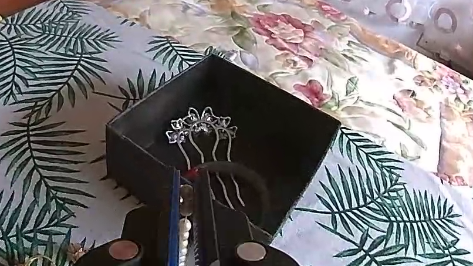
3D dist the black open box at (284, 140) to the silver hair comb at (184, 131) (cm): 8.4
